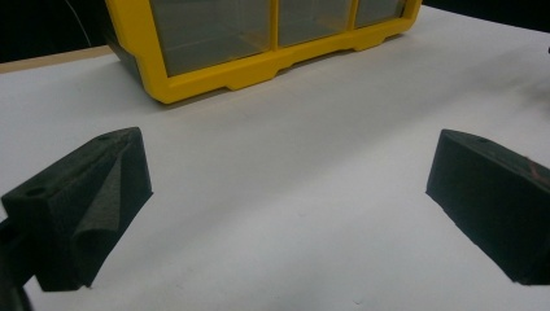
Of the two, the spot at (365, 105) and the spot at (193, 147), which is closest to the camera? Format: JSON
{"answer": "spot at (193, 147)"}
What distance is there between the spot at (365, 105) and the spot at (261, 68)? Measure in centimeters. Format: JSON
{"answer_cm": 11.0}
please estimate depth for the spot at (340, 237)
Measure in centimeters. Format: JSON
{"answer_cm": 15.9}
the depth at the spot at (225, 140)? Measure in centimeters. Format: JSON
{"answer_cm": 22.3}
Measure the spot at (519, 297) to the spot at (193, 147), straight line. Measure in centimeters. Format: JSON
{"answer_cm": 21.1}
